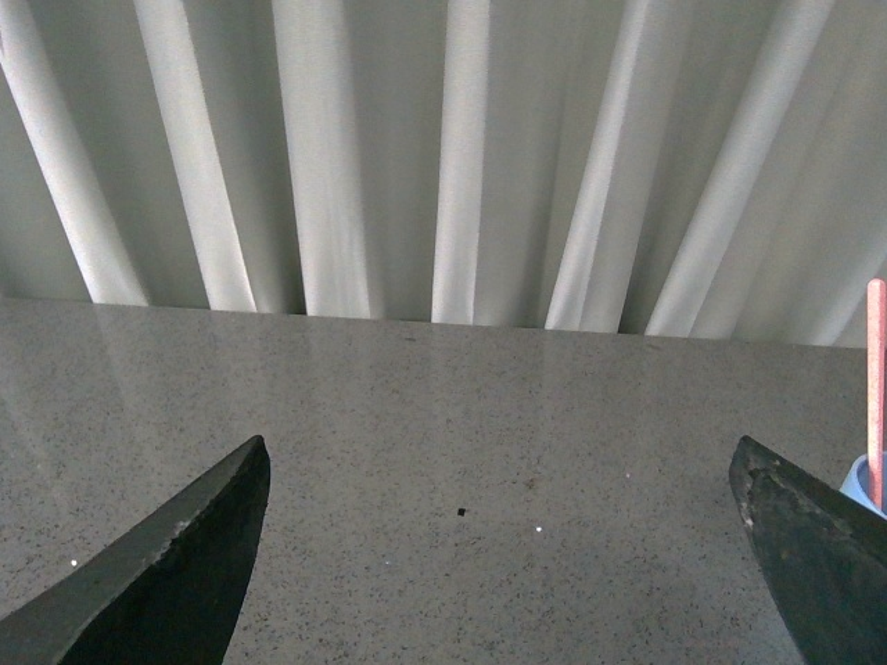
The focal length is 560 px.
What is the forward (approach-axis) distance from the jaw tips to the blue cup @ (854,485)?
~161 mm.

Tell me the sideways distance I'd have to cover to line up with the blue cup @ (854,485).
Right by 236 mm.

